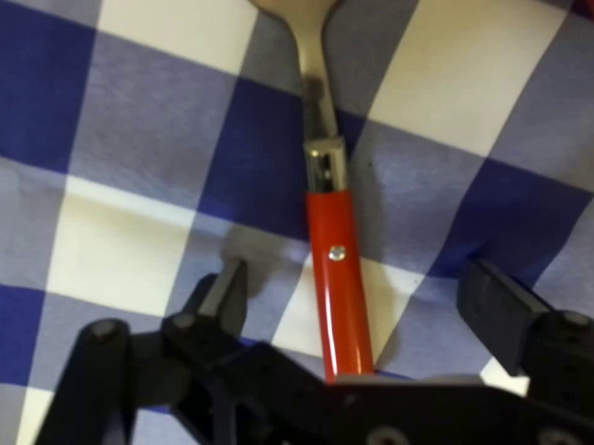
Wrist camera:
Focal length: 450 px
Checking pixel (253, 322) against pixel (47, 164), the one with less depth is pixel (47, 164).
Checking pixel (403, 363) against the red handle at pixel (339, 265), the one with less depth is the red handle at pixel (339, 265).
Going straight from the red handle at pixel (339, 265) to pixel (335, 306) covers 15 mm.
Pixel (352, 305) has a depth from the camera of 155 mm.
The vector from pixel (403, 363) to pixel (253, 322) has a length of 64 mm.
Pixel (335, 306) sits 155 mm from the camera.
The distance of pixel (549, 95) from pixel (235, 327) is about 123 mm.
